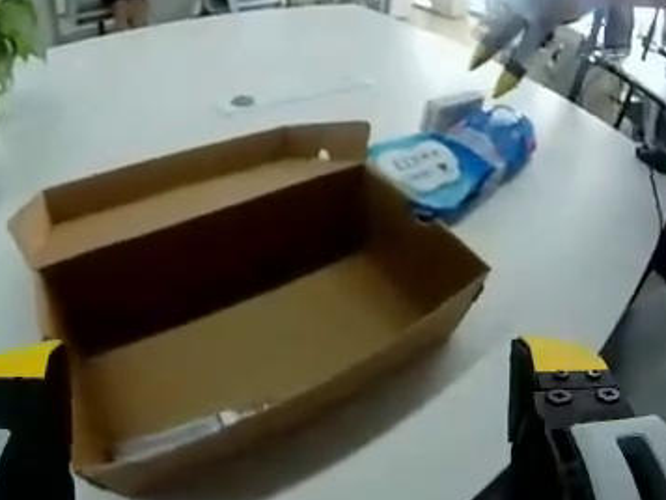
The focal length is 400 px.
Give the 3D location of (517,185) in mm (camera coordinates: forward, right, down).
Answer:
(506, 261, -79)

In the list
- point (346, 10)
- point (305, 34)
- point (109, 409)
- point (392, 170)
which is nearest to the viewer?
point (109, 409)

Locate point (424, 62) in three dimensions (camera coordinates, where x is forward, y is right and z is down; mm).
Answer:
(809, 219, -416)

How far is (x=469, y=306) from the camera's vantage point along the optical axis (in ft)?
1.001

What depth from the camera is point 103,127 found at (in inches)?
19.80

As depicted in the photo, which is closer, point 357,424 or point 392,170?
point 357,424

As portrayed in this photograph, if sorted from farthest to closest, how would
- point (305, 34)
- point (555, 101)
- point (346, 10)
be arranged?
point (346, 10)
point (305, 34)
point (555, 101)

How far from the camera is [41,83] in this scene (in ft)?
1.977

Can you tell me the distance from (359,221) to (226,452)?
24.1 centimetres

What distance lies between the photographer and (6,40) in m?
0.355

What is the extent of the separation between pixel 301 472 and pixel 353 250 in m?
0.220

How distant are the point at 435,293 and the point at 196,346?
0.201 m

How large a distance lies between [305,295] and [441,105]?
34.4 centimetres

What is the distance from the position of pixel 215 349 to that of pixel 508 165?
433 mm

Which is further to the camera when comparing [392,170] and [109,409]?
[392,170]

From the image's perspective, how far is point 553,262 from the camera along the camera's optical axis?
40.9 cm

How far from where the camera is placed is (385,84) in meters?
0.692

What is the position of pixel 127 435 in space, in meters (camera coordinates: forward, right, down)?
(0.237, -0.141, 0.143)

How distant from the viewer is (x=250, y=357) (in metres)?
0.303

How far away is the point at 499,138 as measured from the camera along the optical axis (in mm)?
491

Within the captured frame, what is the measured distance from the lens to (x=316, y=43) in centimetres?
83.3

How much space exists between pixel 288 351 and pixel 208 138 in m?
0.337

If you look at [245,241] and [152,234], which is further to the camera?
[245,241]
